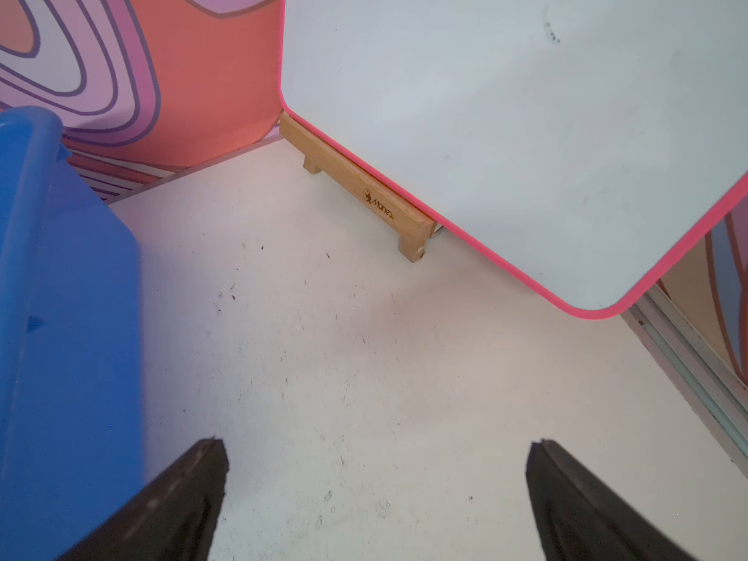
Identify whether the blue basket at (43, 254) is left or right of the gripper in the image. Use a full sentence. Horizontally, the blue basket at (43, 254) is offset from the gripper to the left.
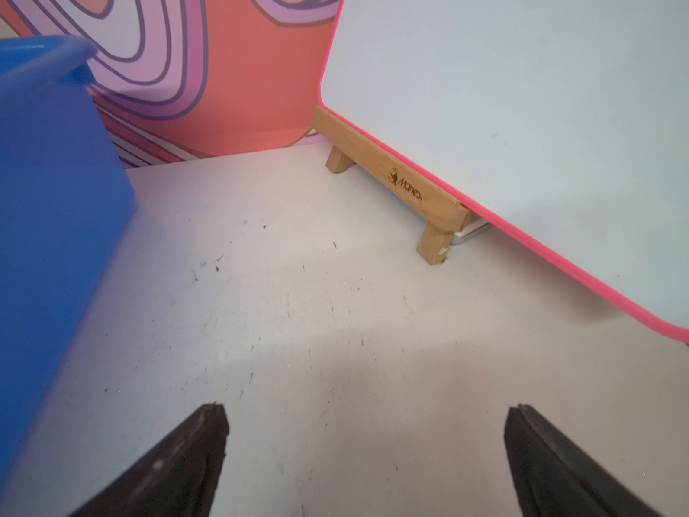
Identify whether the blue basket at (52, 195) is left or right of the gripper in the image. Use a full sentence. Horizontally, the blue basket at (52, 195) is offset from the gripper to the left.
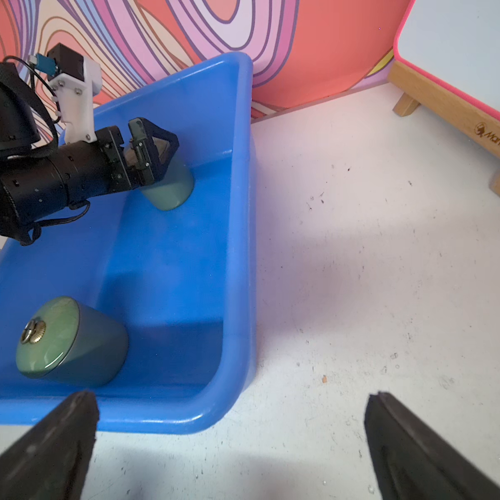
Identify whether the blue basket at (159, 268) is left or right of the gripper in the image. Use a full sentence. Horizontally, the blue basket at (159, 268) is offset from the gripper to the left.
